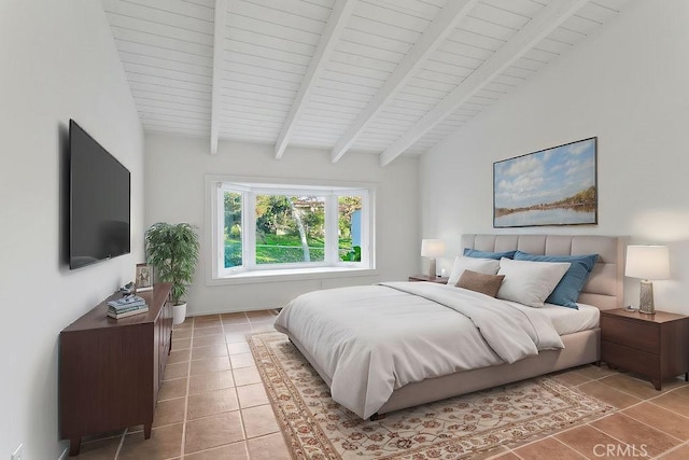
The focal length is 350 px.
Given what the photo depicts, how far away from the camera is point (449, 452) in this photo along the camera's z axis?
74.0 inches

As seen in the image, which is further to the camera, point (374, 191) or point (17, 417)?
point (374, 191)

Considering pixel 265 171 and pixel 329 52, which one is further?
pixel 265 171

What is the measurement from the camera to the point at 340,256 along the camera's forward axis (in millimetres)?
6156

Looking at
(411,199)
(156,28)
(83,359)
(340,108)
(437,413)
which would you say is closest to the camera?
(83,359)

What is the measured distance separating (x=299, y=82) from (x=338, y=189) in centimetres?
245

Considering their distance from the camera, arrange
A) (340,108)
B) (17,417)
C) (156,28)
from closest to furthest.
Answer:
(17,417)
(156,28)
(340,108)

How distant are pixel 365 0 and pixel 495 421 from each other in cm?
315

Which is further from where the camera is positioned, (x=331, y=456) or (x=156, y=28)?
(x=156, y=28)

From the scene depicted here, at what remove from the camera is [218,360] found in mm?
3223

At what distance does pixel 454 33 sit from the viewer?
3.21 metres

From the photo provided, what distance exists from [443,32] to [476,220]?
101 inches

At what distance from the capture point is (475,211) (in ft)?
15.6

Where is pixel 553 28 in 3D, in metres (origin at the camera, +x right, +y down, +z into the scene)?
(1.77, -1.70, 2.96)

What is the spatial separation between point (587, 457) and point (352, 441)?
4.06ft

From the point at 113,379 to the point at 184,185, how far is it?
3.31 m

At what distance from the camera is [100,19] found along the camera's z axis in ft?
8.28

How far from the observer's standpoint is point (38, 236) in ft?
5.17

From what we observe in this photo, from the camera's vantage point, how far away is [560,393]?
8.30 feet

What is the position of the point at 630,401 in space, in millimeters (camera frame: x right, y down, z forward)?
(1979, 1185, 2430)

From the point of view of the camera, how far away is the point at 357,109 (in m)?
4.34

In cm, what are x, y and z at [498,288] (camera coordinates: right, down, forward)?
(147, 55, 335)

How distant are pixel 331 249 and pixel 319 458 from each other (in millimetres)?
4345
